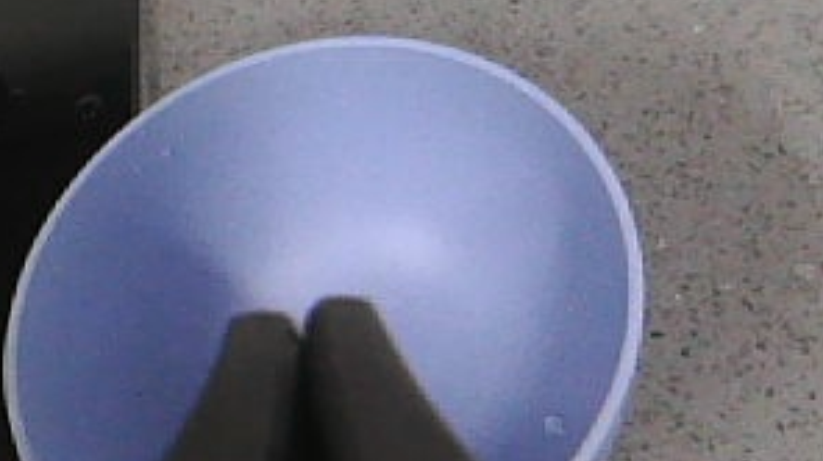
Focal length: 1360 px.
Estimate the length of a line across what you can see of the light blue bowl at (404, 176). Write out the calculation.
True size ≈ 14.8 cm
Edge pixels: (15, 304), (640, 277)
Size in the image = √((640 - 15)² + (304 - 277)²) = 626 px
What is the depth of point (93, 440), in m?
0.330
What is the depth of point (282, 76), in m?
0.367
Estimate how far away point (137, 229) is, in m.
0.365
